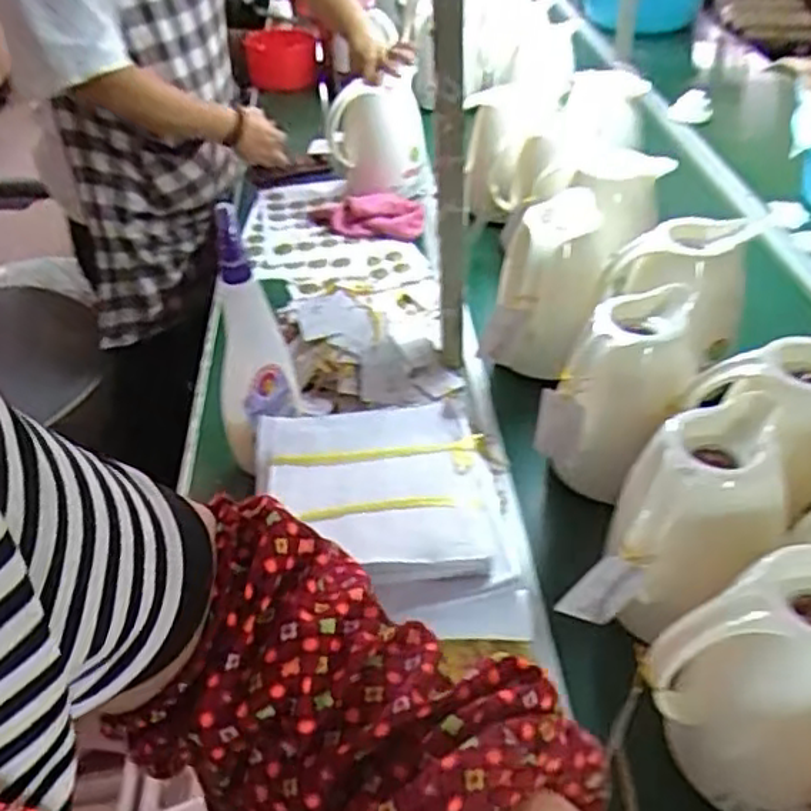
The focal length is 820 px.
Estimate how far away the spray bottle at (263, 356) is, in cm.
84.0
